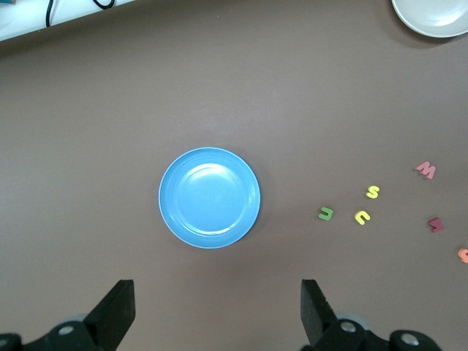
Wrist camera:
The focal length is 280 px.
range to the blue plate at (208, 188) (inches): 22
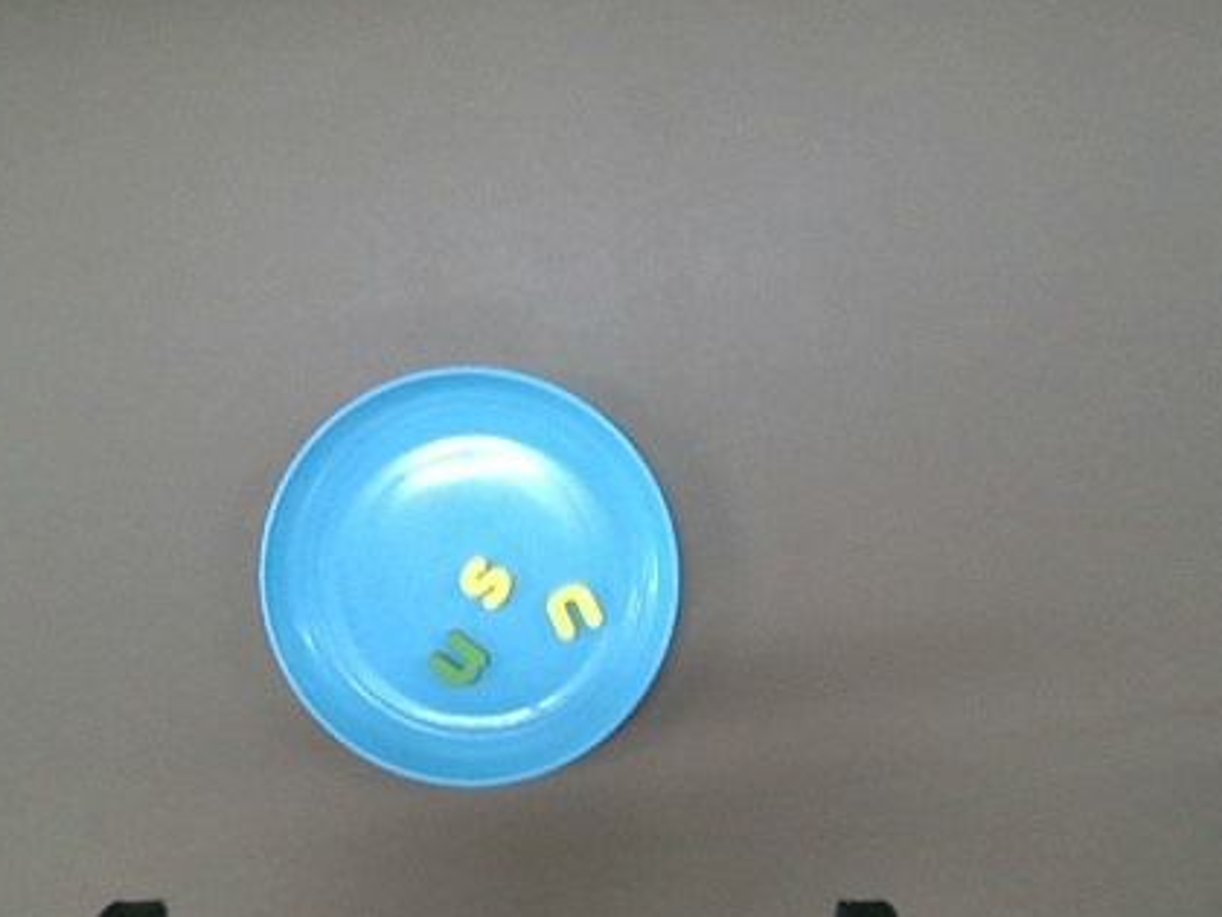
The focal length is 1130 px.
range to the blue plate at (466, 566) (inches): 22
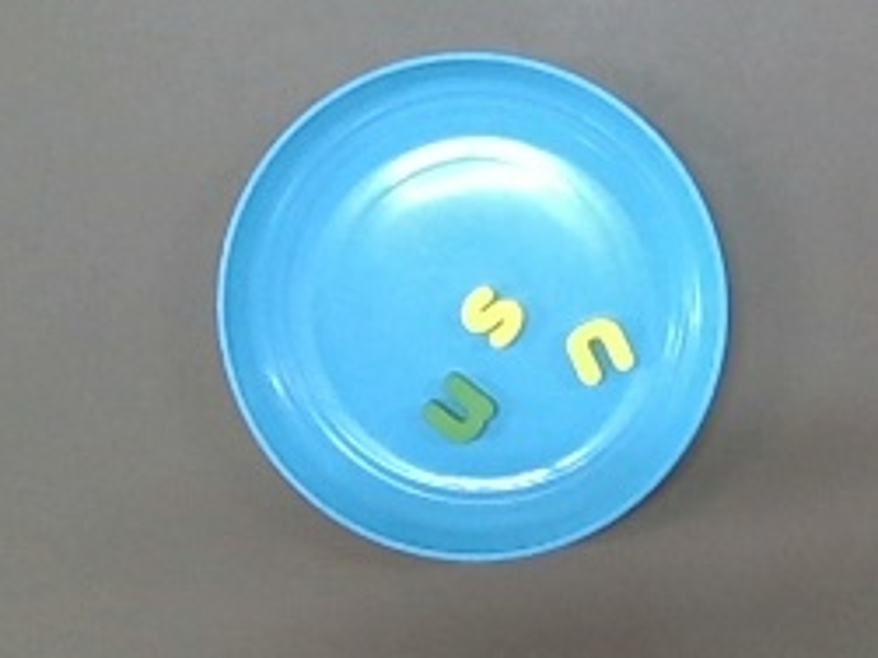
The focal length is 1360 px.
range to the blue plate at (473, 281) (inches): 21
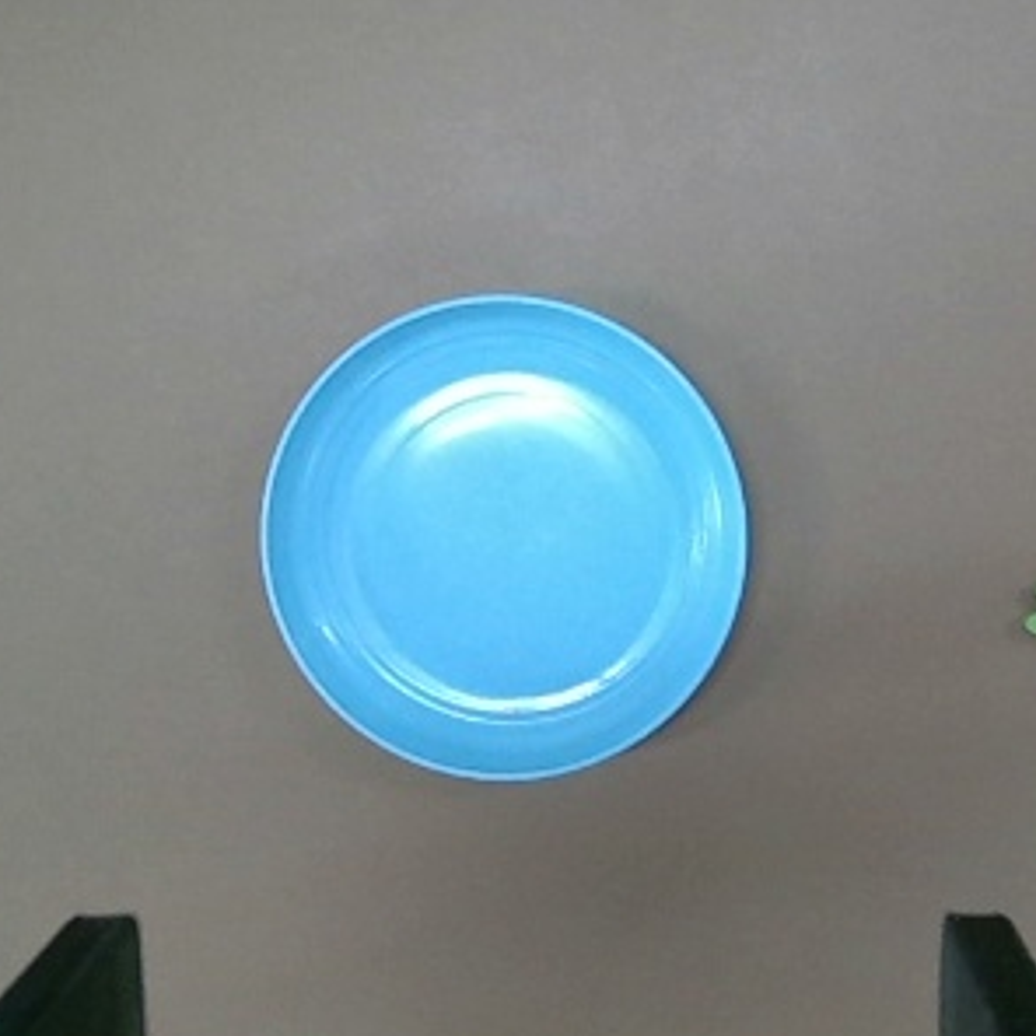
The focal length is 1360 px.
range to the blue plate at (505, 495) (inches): 22
